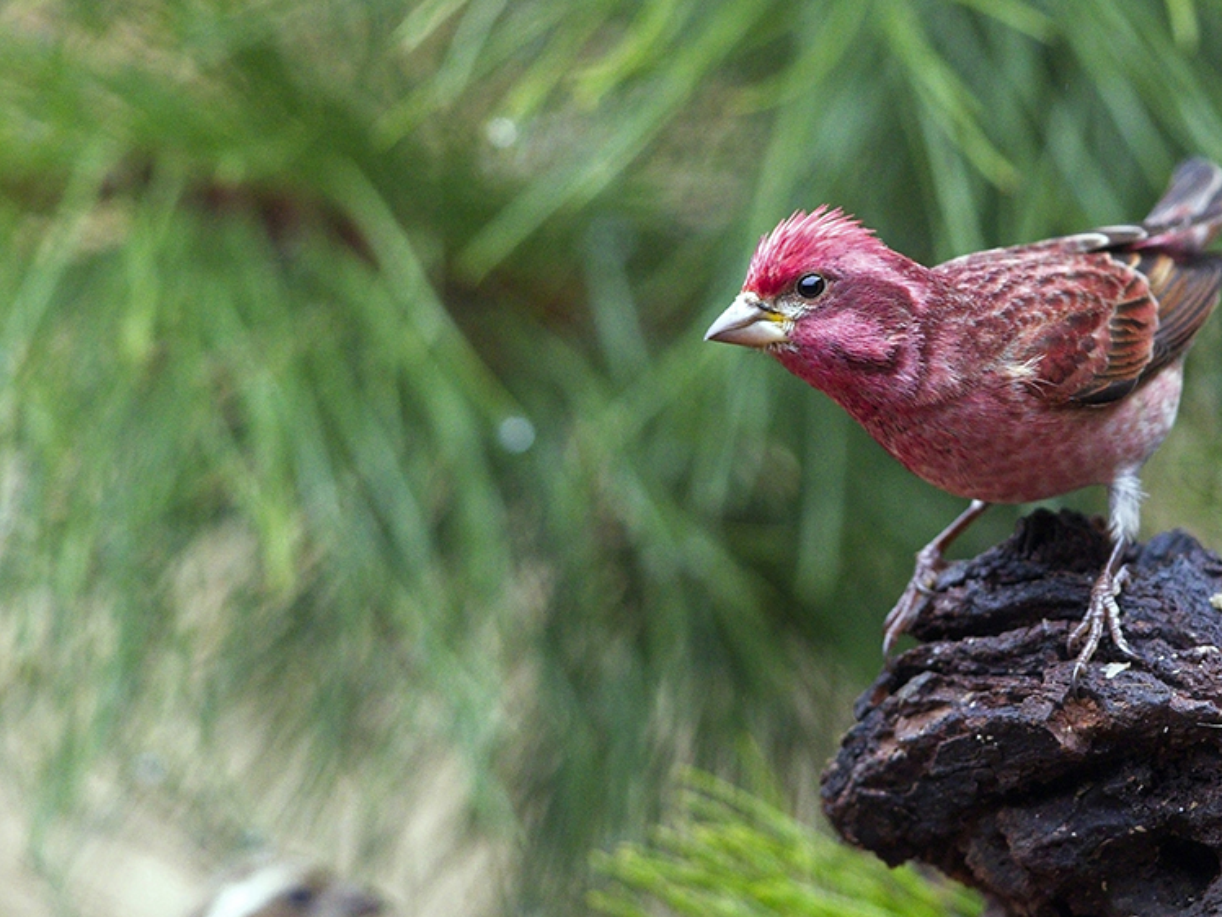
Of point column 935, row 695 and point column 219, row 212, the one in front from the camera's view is point column 935, row 695.
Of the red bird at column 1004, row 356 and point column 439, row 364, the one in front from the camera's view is the red bird at column 1004, row 356.
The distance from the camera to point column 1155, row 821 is 20.6 inches.
